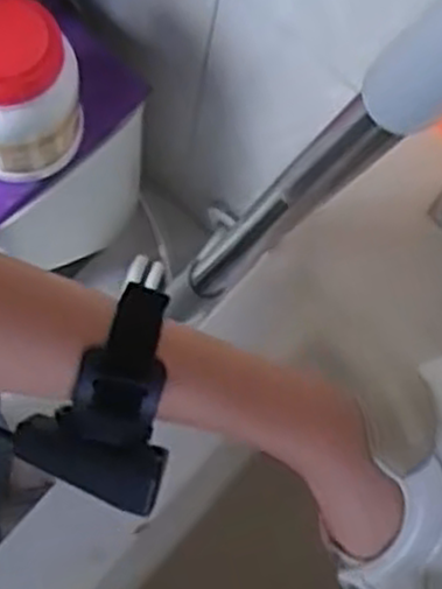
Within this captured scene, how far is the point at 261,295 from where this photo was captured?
1.903ft

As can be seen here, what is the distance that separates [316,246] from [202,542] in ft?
0.976

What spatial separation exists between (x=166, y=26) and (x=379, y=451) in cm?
84.7

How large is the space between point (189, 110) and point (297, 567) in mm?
701

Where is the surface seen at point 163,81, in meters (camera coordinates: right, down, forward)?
(-0.078, -0.288, 1.193)

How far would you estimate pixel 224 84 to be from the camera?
1177mm

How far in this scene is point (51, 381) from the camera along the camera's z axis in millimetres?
377

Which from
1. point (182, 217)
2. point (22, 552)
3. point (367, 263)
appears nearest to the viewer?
point (22, 552)

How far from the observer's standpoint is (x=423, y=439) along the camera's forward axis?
0.383 metres

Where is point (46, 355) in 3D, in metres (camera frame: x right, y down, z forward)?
(-0.074, 0.026, 0.369)

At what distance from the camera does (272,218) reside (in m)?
0.525

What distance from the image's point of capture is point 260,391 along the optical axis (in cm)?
38.7

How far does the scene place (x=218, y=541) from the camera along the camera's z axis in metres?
0.730

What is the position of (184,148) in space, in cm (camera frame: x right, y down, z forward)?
(-5.4, -21.5, 130.7)

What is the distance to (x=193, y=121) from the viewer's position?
1250mm

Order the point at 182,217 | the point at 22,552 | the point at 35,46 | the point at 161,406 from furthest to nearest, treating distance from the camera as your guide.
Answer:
the point at 182,217
the point at 35,46
the point at 22,552
the point at 161,406

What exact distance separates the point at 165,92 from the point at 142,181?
0.679 feet

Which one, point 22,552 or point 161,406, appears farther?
point 22,552

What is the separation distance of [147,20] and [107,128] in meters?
0.160

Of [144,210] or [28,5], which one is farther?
[144,210]

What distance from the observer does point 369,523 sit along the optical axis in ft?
1.311

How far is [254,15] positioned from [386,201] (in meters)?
0.560

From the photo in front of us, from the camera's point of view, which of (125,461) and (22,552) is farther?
(22,552)
